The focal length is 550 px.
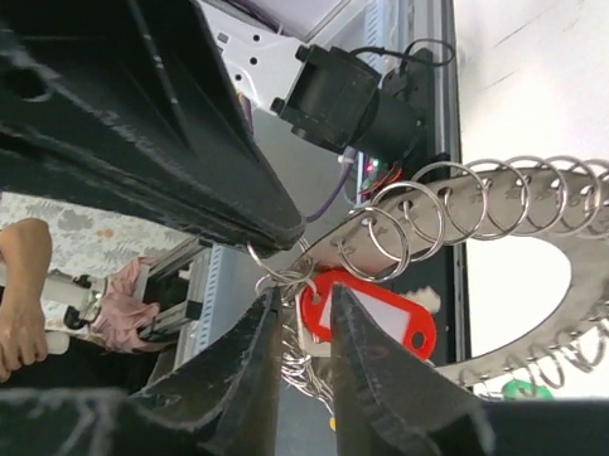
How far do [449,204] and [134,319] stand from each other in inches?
37.86

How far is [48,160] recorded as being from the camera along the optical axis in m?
0.13

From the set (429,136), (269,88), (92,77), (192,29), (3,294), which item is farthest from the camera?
(3,294)

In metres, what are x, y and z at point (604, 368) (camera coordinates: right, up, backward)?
(0.177, -0.083, -0.317)

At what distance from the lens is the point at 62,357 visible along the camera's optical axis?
1.05 m

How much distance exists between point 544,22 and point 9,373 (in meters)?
0.94

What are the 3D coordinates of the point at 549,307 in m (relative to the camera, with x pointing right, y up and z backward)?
(0.163, -0.053, -0.359)

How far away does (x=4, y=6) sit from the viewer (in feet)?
0.41

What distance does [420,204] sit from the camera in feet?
0.50

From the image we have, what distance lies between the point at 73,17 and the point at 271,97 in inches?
13.62

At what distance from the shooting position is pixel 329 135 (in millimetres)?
478

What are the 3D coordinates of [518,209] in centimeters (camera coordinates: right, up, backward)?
(6.2, 0.5, -15.5)

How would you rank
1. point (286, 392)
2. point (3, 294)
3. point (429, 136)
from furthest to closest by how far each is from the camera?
point (3, 294) → point (286, 392) → point (429, 136)

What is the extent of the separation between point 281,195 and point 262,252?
0.060ft

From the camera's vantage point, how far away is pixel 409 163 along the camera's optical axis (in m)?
0.52

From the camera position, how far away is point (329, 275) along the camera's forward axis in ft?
0.54

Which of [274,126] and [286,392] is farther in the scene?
[274,126]

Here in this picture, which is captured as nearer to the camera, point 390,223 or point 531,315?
point 390,223

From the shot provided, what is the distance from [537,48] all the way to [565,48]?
2.7 cm

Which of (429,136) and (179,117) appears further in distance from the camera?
(429,136)

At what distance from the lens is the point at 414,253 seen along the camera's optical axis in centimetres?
15.8

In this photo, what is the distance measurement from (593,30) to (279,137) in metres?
0.49

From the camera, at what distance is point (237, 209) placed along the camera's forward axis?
0.15m
